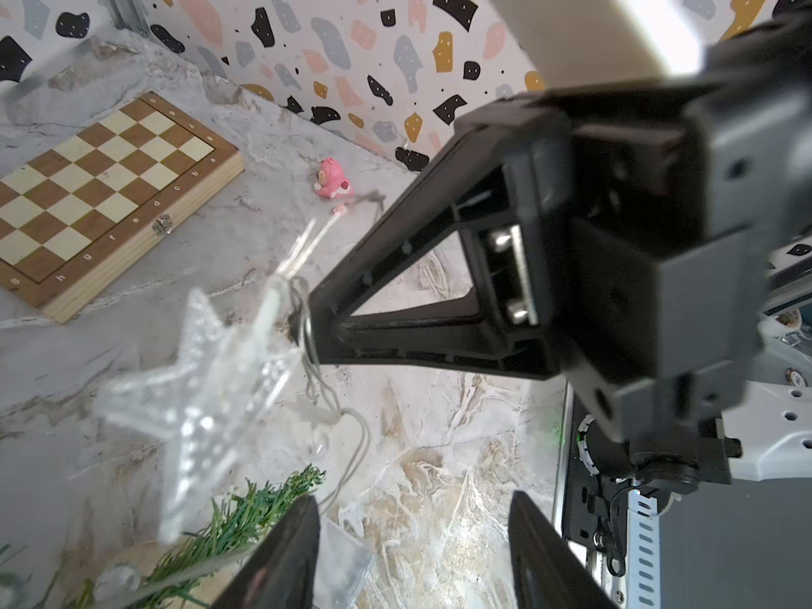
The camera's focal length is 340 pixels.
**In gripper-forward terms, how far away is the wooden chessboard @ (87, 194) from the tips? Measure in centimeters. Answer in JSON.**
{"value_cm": 28.8}

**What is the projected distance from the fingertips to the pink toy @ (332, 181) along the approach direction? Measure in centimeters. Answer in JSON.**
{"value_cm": 39.0}

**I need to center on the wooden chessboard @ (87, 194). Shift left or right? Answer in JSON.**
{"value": "left"}

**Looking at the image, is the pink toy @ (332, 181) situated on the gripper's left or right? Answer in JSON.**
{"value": "left"}

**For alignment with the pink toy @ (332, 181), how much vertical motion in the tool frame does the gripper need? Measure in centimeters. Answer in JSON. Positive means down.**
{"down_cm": -3.6}

